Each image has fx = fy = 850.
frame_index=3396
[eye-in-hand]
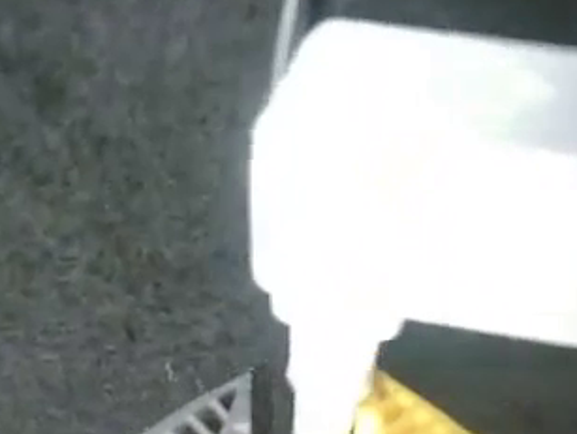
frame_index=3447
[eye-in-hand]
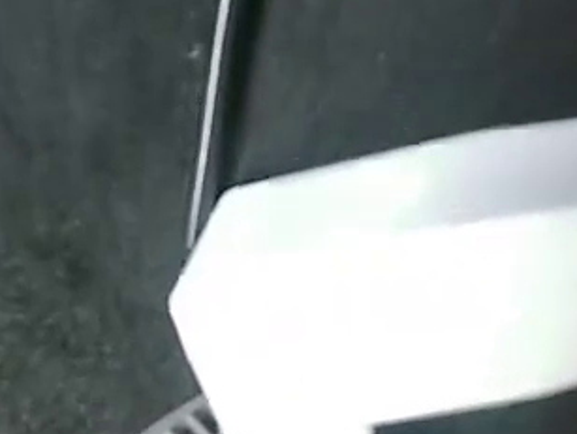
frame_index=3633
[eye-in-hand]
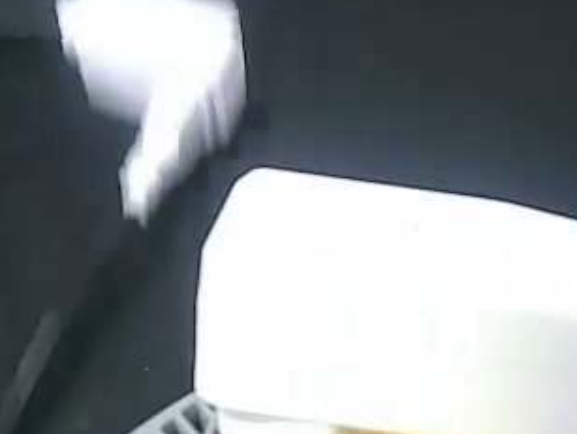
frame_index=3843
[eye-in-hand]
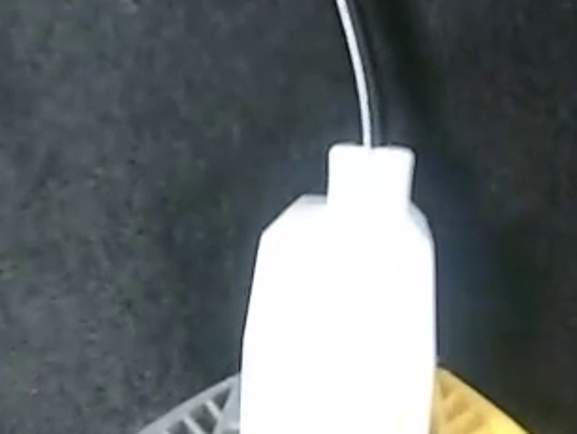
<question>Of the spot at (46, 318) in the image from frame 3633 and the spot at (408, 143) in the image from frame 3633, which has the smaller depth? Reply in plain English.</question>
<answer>Out of the spot at (46, 318) in the image from frame 3633 and the spot at (408, 143) in the image from frame 3633, closest to the camera is the spot at (46, 318) in the image from frame 3633.</answer>
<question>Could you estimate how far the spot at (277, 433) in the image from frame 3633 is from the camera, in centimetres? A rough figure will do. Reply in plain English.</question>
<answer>The spot at (277, 433) in the image from frame 3633 has a depth from the camera of 11 cm.</answer>
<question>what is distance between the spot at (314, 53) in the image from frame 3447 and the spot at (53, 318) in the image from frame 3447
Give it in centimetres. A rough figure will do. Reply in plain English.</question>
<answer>The estimated distance from the spot at (53, 318) in the image from frame 3447 to the spot at (314, 53) in the image from frame 3447 is 5 cm.</answer>
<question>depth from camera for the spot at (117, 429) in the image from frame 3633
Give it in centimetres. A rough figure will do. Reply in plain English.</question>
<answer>The estimated depth of the spot at (117, 429) in the image from frame 3633 from the camera is 23 cm.</answer>
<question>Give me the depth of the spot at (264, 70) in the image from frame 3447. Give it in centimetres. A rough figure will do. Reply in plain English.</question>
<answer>The z-distance from the camera to the spot at (264, 70) in the image from frame 3447 is 10 cm.</answer>
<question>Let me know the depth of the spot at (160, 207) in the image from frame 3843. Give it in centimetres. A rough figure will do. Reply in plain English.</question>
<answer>The distance from the camera to the spot at (160, 207) in the image from frame 3843 is 11 cm.</answer>
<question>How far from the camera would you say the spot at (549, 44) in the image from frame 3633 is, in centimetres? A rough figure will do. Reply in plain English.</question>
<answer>Seen from the camera, the spot at (549, 44) in the image from frame 3633 lies at a depth of 32 cm.</answer>
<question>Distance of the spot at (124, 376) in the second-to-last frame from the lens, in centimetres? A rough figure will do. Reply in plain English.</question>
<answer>Looking through the camera, the spot at (124, 376) in the second-to-last frame is about 24 cm away.</answer>
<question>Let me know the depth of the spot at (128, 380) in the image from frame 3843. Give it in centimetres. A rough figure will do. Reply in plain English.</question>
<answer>Relative to the camera, the spot at (128, 380) in the image from frame 3843 sits at a depth of 12 cm.</answer>
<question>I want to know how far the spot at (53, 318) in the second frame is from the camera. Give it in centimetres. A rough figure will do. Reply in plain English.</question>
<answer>The z-distance from the camera to the spot at (53, 318) in the second frame is 12 cm.</answer>
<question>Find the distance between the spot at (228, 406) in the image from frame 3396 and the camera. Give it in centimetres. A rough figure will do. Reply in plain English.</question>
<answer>The z-distance from the camera to the spot at (228, 406) in the image from frame 3396 is 12 cm.</answer>
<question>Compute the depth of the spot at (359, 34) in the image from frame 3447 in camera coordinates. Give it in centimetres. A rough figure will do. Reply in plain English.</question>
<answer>The camera is separated from the spot at (359, 34) in the image from frame 3447 by 10 cm.</answer>
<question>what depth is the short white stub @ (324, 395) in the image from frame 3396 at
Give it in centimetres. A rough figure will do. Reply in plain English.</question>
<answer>The camera sees the short white stub @ (324, 395) in the image from frame 3396 at a depth of 10 cm.</answer>
